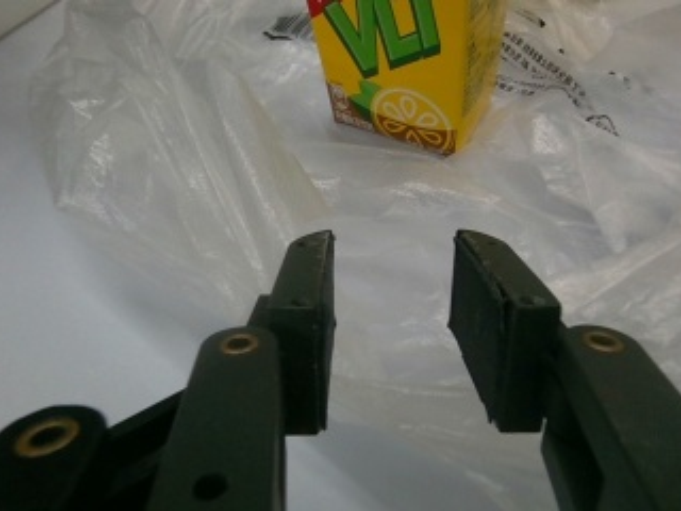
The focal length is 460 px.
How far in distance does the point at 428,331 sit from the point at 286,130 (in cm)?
12.1

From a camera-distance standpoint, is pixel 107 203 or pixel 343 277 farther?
pixel 107 203

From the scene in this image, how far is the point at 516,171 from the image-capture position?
179 mm

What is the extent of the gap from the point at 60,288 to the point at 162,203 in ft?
0.179

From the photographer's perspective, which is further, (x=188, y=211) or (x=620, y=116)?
(x=188, y=211)

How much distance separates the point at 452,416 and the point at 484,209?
8.0 cm

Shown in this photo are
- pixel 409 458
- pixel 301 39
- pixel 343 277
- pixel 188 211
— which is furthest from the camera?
pixel 301 39

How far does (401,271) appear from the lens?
17.2 cm

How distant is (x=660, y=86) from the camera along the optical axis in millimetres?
188

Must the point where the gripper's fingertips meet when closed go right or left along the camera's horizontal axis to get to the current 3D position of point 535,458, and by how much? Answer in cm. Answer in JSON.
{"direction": "right", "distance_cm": 4.1}

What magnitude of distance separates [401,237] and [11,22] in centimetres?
32.7

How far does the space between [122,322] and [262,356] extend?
0.458 feet

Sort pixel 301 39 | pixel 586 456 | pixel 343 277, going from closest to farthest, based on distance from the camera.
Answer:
1. pixel 586 456
2. pixel 343 277
3. pixel 301 39

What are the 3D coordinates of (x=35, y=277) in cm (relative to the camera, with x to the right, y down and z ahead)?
(-13.2, 1.0, 20.7)

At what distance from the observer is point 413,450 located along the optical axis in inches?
5.46

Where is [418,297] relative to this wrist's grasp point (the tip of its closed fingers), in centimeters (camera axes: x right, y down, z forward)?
(1.3, 0.9, 5.4)

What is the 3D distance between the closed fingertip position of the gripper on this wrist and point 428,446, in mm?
59

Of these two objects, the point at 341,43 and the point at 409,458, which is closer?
the point at 409,458

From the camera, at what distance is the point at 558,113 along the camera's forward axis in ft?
0.601

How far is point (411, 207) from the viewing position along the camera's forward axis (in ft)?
0.612

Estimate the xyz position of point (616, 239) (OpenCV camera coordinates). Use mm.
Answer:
(95, -5, 153)

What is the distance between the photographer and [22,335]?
0.629 feet

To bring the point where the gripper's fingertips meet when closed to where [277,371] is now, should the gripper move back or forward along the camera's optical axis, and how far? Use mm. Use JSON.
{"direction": "back", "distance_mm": 47}

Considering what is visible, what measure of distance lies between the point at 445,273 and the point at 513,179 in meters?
0.048

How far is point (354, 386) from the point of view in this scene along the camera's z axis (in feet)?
0.502

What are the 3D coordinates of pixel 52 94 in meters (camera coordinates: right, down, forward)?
(-0.163, -0.091, 0.270)

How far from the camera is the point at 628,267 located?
14.6 centimetres
